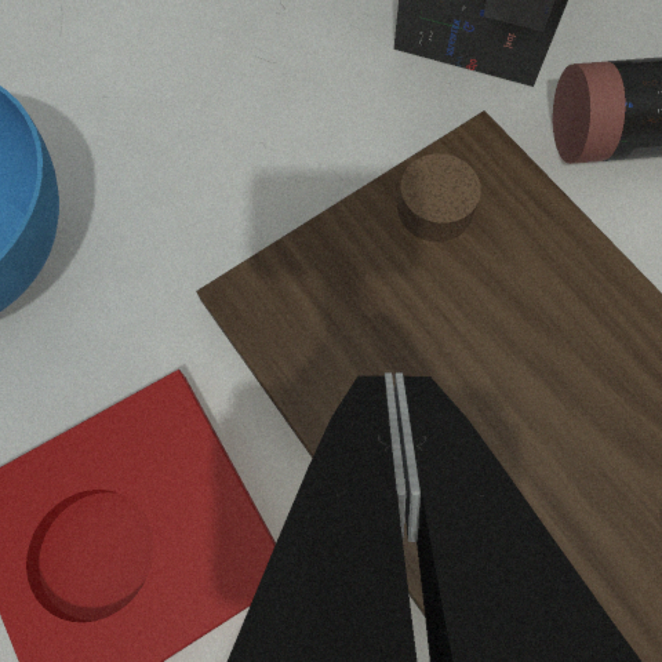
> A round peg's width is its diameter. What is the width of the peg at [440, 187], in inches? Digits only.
1.3
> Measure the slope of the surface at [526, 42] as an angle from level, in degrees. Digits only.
90
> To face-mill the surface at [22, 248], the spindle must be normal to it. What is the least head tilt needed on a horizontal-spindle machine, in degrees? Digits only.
3
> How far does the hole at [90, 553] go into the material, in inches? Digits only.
0.4
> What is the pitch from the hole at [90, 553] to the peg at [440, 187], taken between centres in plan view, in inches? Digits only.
7.7
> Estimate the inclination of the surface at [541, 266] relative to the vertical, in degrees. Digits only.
90
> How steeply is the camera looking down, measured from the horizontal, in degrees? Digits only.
70
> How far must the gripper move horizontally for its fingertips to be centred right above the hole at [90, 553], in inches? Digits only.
4.2
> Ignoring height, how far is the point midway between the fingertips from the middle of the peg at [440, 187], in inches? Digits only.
4.6
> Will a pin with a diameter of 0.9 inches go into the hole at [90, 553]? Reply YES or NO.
YES
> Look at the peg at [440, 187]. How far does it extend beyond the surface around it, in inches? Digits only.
0.7
